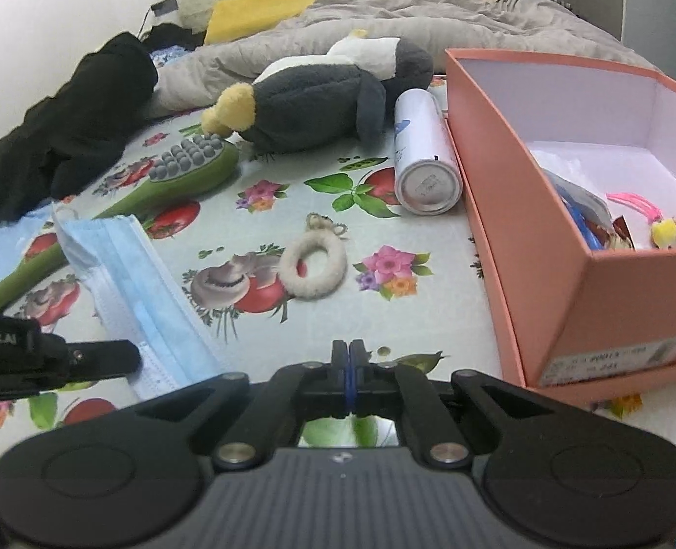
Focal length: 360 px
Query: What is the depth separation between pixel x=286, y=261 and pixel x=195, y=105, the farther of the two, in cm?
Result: 36.2 centimeters
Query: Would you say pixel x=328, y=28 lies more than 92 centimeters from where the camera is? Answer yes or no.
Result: no
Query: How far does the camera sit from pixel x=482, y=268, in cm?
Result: 25.5 centimeters
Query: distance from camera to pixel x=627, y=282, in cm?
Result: 9.9 centimeters
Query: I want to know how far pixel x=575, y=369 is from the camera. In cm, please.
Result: 14.1 centimeters
